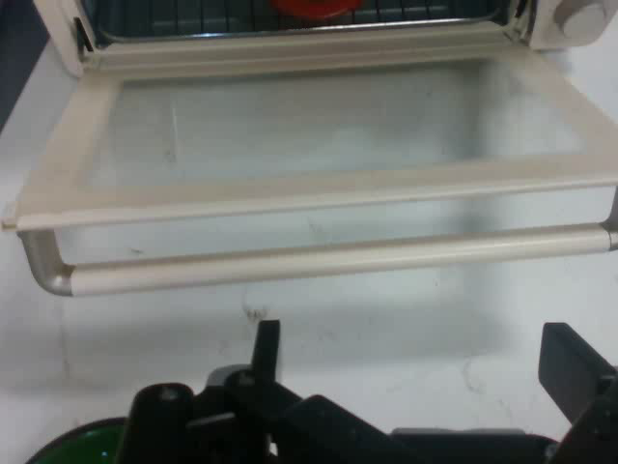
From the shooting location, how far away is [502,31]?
20.24 inches

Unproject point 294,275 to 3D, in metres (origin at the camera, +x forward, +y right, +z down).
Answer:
(0.348, -0.009, 0.027)

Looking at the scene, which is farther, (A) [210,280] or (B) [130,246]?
(B) [130,246]

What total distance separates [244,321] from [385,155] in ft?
0.625

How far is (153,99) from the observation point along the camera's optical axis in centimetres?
50.2

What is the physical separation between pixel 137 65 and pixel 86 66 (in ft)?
0.137

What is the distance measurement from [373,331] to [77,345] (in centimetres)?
21.9

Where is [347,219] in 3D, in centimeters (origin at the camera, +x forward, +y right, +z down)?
(48.5, 3.1, -0.9)

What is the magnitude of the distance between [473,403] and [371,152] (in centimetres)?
22.2

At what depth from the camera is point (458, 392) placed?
424mm

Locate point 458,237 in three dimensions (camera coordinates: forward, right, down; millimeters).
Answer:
(354, 90, 4)

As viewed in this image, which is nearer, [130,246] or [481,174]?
[481,174]

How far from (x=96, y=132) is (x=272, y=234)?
0.505 feet

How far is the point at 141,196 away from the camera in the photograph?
332 mm

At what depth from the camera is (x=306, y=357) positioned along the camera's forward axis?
0.434 metres

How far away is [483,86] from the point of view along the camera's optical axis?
53.2 cm

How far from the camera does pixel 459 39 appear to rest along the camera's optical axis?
0.514 metres

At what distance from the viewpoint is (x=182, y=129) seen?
0.509 meters

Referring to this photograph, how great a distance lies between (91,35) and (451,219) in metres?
0.331

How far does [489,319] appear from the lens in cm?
44.9

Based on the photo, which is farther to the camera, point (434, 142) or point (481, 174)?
point (434, 142)
